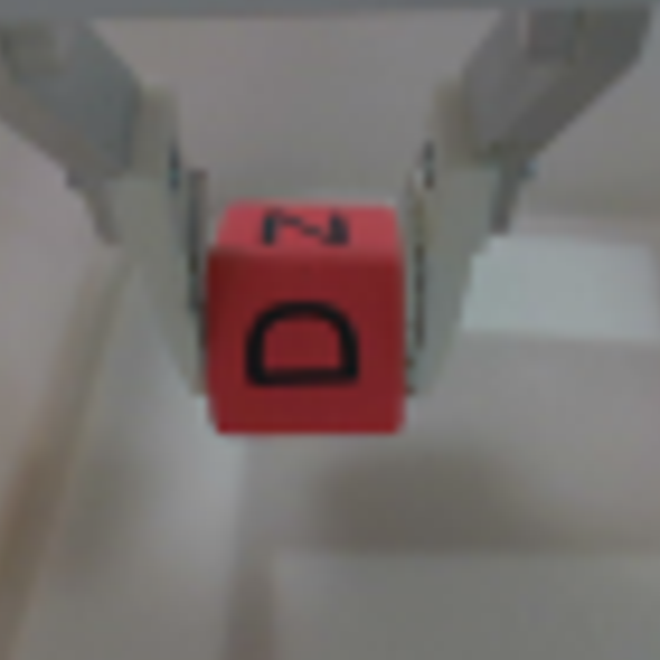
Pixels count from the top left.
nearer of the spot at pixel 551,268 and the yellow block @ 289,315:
no yellow block visible
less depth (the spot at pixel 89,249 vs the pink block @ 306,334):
the pink block @ 306,334
